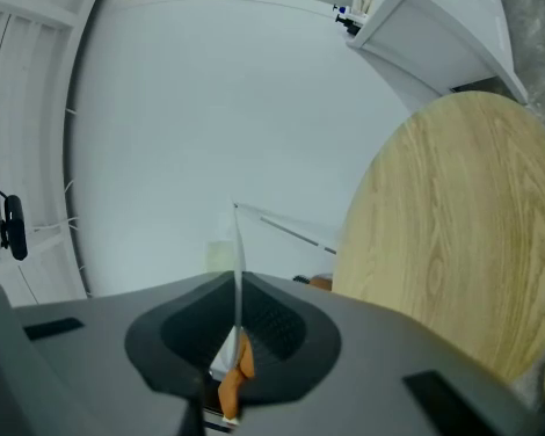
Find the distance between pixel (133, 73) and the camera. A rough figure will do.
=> Roughly 59 cm from the viewpoint.
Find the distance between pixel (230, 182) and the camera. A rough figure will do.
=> Roughly 84 cm from the viewpoint.
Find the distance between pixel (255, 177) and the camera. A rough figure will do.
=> Roughly 83 cm from the viewpoint.
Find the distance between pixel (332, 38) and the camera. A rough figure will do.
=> Roughly 53 cm from the viewpoint.
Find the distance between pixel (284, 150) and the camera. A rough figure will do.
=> Roughly 77 cm from the viewpoint.
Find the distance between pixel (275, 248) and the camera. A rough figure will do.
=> Roughly 98 cm from the viewpoint.
